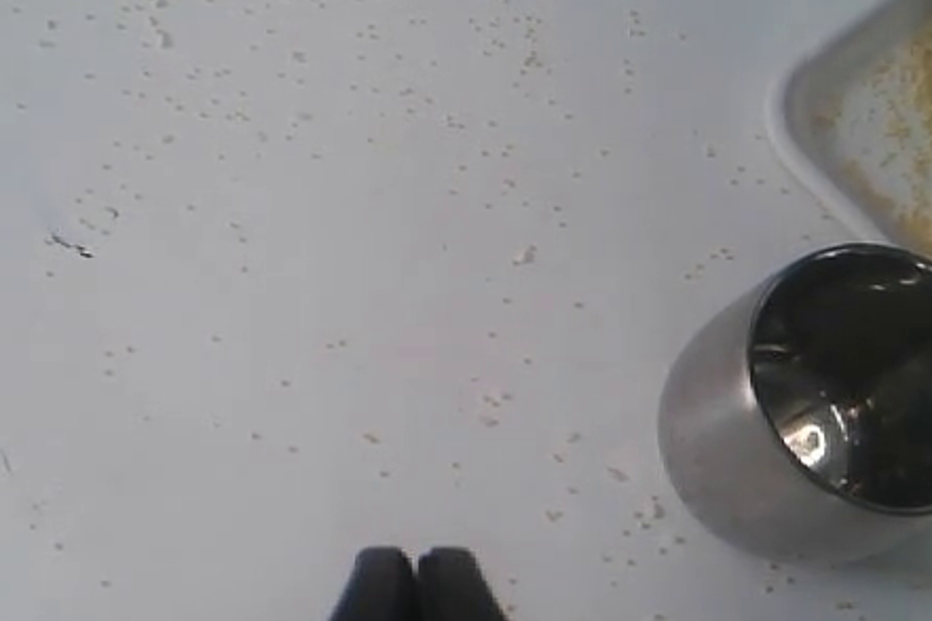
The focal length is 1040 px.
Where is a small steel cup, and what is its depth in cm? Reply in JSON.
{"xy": [846, 404], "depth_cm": 31.0}
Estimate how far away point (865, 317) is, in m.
0.28
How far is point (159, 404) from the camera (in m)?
0.32
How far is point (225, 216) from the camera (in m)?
0.34
